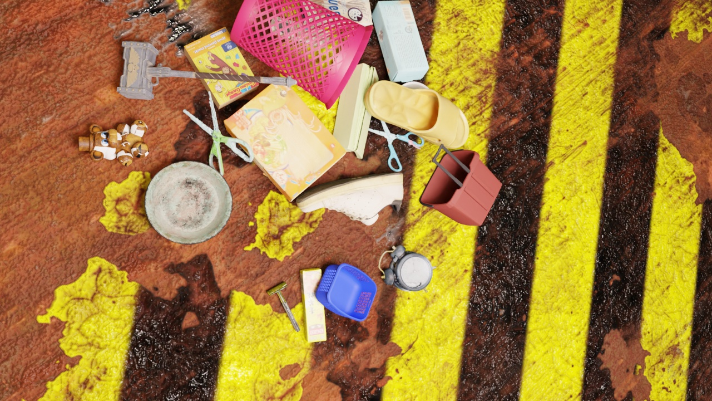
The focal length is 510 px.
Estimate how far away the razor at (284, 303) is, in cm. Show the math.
Opposite edges: (273, 286), (299, 331)
Physical size across the line of sight ≈ 10.5 cm
Size in the image = √((299 − 273)² + (331 − 286)²) = 52 px
Distance from the camera = focal length × physical size ÷ size in the image = 510 × 10.5 ÷ 52 = 103.0 cm
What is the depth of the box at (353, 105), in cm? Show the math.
Opposite edges: (363, 63), (347, 151)
Physical size across the line of sight ≈ 18.8 cm
Size in the image = √((363 − 347)² + (151 − 63)²) = 89 px
Distance from the camera = focal length × physical size ÷ size in the image = 510 × 18.8 ÷ 89 = 107.7 cm
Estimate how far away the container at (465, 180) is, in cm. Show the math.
Opposite edges: (432, 158), (499, 192)
Physical size across the line of sight ≈ 16.3 cm
Size in the image = √((499 − 432)² + (192 − 158)²) = 75 px
Distance from the camera = focal length × physical size ÷ size in the image = 510 × 16.3 ÷ 75 = 110.8 cm
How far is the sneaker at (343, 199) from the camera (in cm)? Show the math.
Opposite edges: (297, 205), (403, 191)
Physical size across the line of sight ≈ 22.4 cm
Size in the image = √((403 − 297)² + (205 − 191)²) = 107 px
Distance from the camera = focal length × physical size ÷ size in the image = 510 × 22.4 ÷ 107 = 106.8 cm
